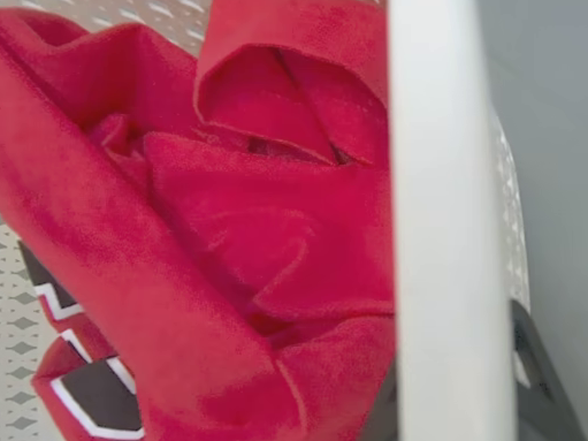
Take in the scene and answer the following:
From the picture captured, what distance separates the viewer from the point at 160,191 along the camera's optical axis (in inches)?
7.48

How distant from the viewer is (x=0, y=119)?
0.613 feet

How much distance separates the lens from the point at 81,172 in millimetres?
186

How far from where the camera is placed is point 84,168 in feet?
0.609

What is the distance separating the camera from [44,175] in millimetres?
188

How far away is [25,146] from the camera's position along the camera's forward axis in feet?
0.617

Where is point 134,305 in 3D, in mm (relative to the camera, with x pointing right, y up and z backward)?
(-43, -25, -174)

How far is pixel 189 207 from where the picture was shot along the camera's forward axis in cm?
18.7

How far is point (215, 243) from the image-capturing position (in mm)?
183

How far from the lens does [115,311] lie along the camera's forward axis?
0.176 m
